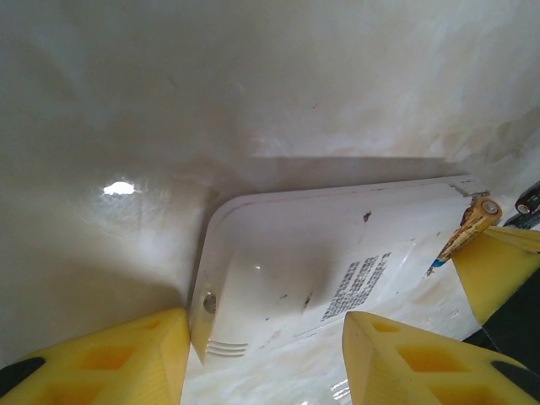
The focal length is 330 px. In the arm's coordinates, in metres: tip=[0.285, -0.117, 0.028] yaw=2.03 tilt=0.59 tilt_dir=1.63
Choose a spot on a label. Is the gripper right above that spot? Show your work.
Label: at (351, 295)
Spot straight below the gripper: (267, 326)
Gap right in the picture ≈ 0.030 m
Gap up in the picture ≈ -0.003 m
Picture right, in the arm's axes = (cos(yaw), sin(yaw)) = (cos(2.03), sin(2.03)) = (-0.443, 0.896)
Picture up, in the arm's axes = (-sin(yaw), cos(yaw)) = (-0.896, -0.443)
Move = gap right × picture right + gap up × picture up = 0.030 × (-0.443, 0.896) + (-0.003) × (-0.896, -0.443) = (-0.011, 0.028) m
Target = tip + move = (0.285, -0.117) + (-0.011, 0.028) = (0.274, -0.089) m
Distance to move = √((-0.011)² + 0.028²) = 0.030 m
Lined up (within 0.02 m)? 0.030 ≥ 0.02, so no
